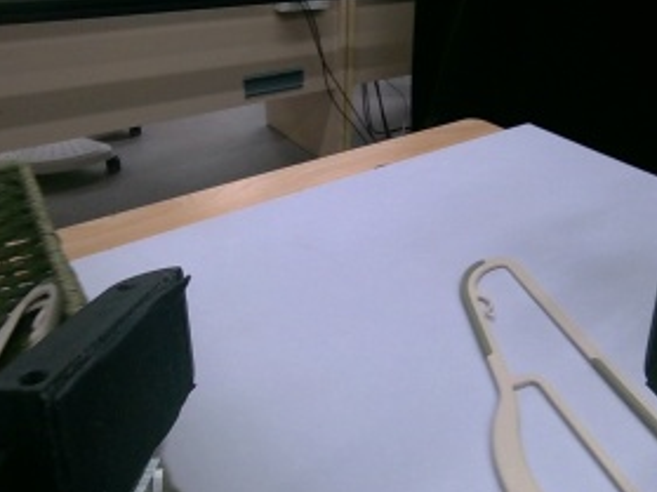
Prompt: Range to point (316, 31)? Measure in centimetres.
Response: That's 160.5 cm.

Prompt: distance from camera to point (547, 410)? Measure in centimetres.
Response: Somewhere near 31.9 cm.

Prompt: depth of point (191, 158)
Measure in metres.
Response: I'd estimate 2.005 m.

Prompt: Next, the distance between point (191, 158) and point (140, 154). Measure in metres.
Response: Straight line: 0.211 m.

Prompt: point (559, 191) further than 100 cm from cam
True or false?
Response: false

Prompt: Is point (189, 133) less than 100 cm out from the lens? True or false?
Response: false

